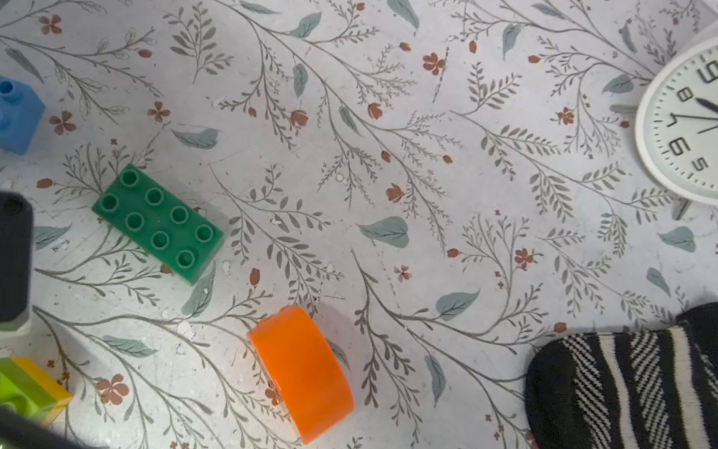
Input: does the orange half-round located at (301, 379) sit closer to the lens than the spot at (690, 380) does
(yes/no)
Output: yes
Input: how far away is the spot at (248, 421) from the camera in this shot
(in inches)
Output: I'd estimate 8.2 in.
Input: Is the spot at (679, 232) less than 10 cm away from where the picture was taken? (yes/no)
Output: no
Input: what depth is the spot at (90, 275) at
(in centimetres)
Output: Its depth is about 20.2 cm.
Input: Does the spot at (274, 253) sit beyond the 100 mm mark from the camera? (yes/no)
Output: yes
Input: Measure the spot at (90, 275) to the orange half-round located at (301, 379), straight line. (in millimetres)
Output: About 129 mm.
